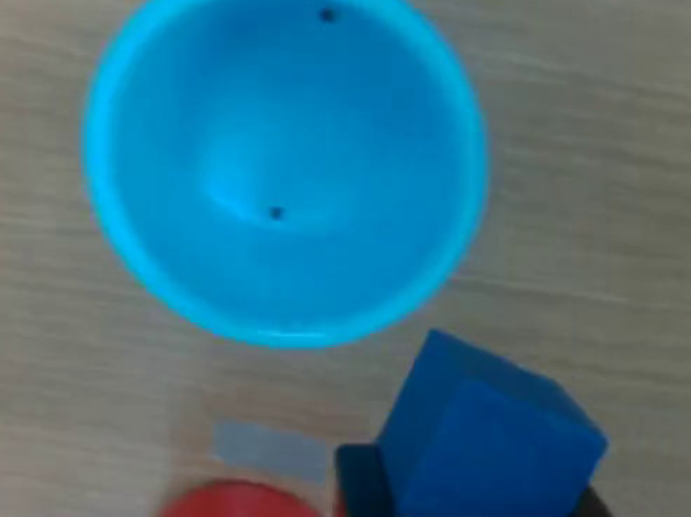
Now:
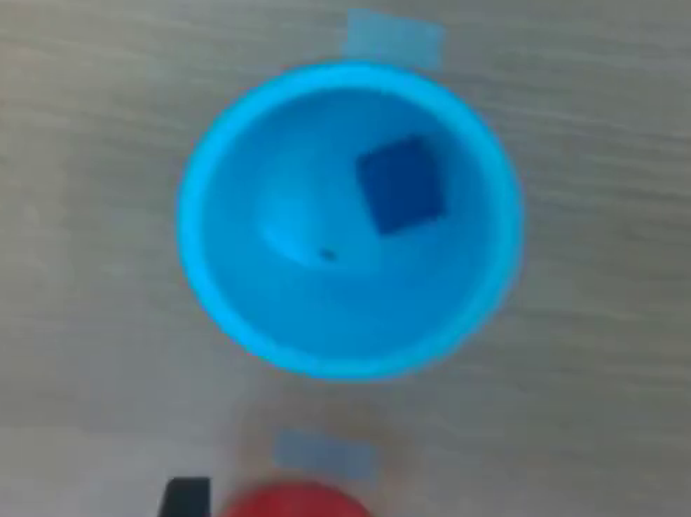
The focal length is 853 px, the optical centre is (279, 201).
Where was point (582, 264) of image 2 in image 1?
[560, 235]
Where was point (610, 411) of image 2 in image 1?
[585, 405]
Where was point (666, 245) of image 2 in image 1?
[655, 217]
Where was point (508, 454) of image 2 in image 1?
hidden
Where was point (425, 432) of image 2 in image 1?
[377, 422]
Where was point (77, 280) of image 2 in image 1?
out of view
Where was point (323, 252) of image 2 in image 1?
[268, 211]
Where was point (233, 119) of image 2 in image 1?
[149, 24]
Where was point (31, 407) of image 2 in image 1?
out of view
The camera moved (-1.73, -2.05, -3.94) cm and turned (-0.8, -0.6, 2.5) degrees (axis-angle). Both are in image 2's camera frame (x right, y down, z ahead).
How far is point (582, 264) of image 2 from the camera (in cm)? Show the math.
Same point in image 1: (560, 235)
Lens distortion: small
With the camera's turn undone = (560, 235) rotated by (0.8, 0.6, -2.5) degrees = (571, 211)
Shift in y = 211 - 264 = -53 px
Pixels from centre = 211 - 201 = 10 px
Depth = (focal length * move down - pixels from centre * move ahead) / shift = (853 * (-2.05) - 10 * (-3.94)) / (-53) = (-1748.65 - (-39.4)) / (-53) = -1709.25 / (-53) = 32.2 cm
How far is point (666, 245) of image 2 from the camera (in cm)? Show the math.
Same point in image 1: (655, 217)
Lens distortion: small
With the camera's turn undone = (655, 217) rotated by (0.8, 0.6, -2.5) degrees = (666, 188)
Shift in y = 188 - 245 = -57 px
Pixels from centre = 188 - 201 = -13 px
Depth = (focal length * move down - pixels from centre * move ahead) / shift = (853 * (-2.05) - (-13) * (-3.94)) / (-57) = (-1748.65 - 51.22) / (-57) = -1799.87 / (-57) = 31.6 cm
